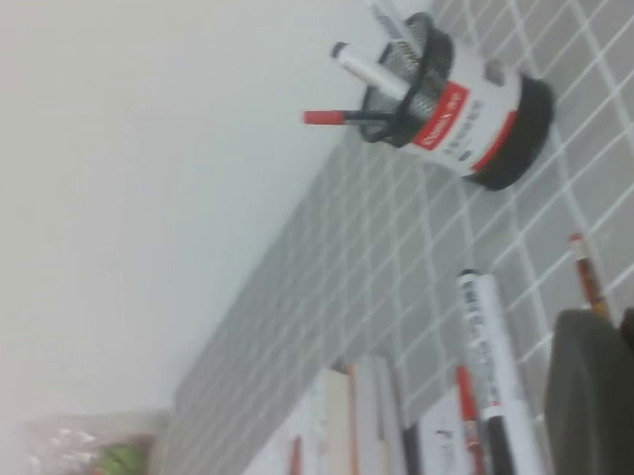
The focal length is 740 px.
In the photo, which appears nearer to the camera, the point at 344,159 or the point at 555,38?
the point at 555,38

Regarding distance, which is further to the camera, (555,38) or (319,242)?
(319,242)

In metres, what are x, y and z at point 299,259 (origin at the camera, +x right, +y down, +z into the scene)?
(-0.020, 0.026, 0.863)

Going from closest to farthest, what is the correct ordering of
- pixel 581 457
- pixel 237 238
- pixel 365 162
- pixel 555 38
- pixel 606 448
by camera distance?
pixel 606 448
pixel 581 457
pixel 555 38
pixel 365 162
pixel 237 238

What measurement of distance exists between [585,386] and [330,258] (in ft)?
2.198

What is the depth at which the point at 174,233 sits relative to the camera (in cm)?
94.2

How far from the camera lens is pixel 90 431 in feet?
3.993

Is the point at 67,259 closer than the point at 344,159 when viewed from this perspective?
No

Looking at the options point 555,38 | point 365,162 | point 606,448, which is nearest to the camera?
point 606,448

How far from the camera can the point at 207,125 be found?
831mm

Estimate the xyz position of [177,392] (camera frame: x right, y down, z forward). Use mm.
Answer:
(-220, 246, 1183)

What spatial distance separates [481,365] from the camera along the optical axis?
429 millimetres

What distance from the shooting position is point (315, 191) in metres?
0.897

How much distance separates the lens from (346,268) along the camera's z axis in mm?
712

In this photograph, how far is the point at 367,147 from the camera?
0.781 meters

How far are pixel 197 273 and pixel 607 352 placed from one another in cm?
92.1

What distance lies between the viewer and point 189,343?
1.099m

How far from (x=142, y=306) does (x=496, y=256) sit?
26.32 inches

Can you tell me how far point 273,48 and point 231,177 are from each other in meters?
0.178

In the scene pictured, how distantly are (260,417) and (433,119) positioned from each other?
0.455 metres

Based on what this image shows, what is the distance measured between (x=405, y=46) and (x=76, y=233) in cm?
58.7

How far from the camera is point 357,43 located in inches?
30.08

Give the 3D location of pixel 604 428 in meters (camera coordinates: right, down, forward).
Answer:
(0.032, 0.021, 0.083)
